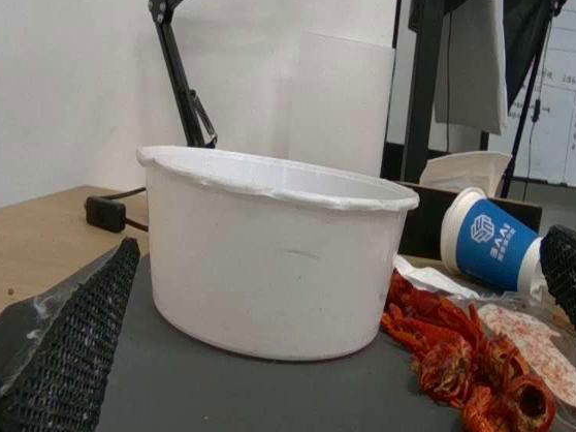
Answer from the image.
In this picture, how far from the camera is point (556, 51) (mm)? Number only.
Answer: 2470
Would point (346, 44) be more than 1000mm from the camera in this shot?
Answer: no
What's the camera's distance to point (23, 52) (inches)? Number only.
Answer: 33.1
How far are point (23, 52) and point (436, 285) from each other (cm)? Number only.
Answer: 71.9
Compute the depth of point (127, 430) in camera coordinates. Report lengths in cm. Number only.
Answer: 24.7
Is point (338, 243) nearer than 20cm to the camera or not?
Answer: no
